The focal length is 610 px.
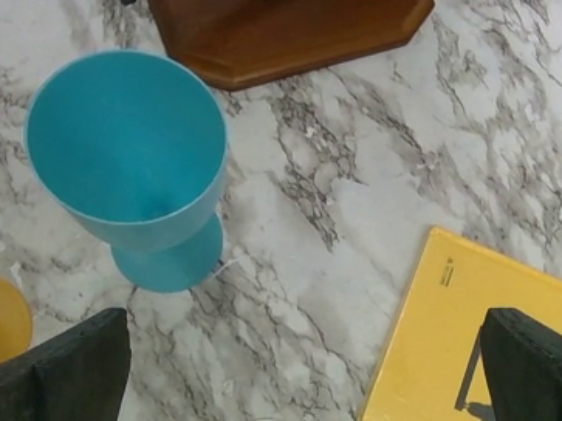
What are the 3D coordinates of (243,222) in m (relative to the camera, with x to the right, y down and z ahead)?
(-0.025, 0.009, 0.433)

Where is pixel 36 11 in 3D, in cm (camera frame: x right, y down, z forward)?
(-17.9, -14.6, 47.2)

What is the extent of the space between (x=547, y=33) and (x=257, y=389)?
37.6 centimetres

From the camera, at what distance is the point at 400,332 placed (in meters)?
0.404

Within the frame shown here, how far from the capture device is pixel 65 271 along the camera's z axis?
1.358 ft

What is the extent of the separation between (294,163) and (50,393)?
35.3 centimetres

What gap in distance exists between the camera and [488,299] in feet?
1.355

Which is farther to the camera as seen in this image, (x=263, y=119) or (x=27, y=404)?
(x=263, y=119)

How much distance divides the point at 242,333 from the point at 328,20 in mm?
245

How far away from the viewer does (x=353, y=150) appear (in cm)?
45.7

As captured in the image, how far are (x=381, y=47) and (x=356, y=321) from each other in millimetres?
215

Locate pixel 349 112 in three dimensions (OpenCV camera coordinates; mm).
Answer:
(52, -74, 467)

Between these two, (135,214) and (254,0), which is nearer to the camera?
(135,214)

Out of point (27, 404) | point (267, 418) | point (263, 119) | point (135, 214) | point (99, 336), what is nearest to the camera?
point (27, 404)

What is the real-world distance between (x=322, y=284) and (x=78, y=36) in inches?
10.09

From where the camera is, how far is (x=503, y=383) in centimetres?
12.7

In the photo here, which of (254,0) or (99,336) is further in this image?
(254,0)

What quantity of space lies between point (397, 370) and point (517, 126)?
0.221m

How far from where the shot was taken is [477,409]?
1.275 ft

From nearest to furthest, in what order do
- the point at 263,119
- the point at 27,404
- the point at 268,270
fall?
the point at 27,404 → the point at 268,270 → the point at 263,119

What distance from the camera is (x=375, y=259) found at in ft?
1.415

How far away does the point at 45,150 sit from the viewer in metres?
0.276

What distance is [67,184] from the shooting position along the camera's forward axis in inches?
11.46
